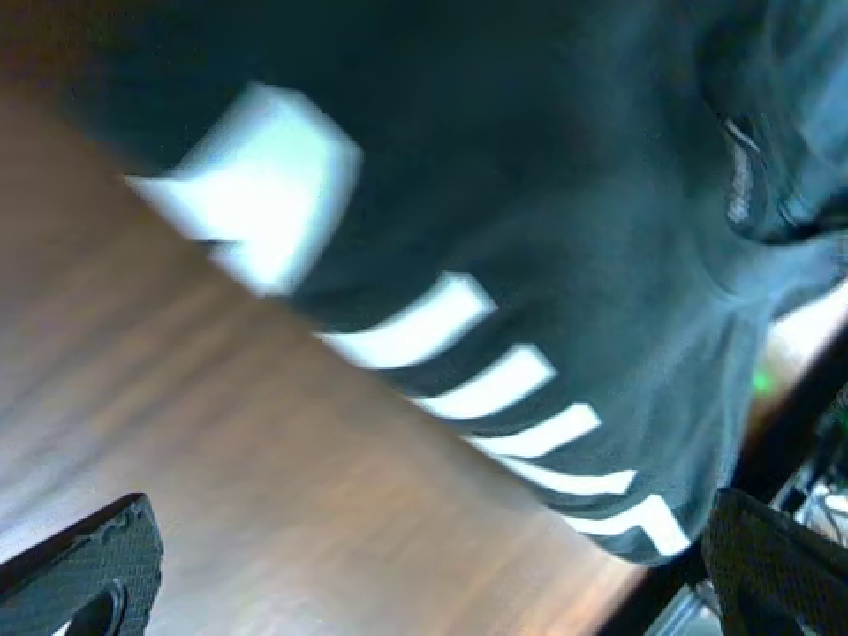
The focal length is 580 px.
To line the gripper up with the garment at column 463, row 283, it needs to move six millimetres right.
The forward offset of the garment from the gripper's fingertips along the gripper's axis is forty-three millimetres.
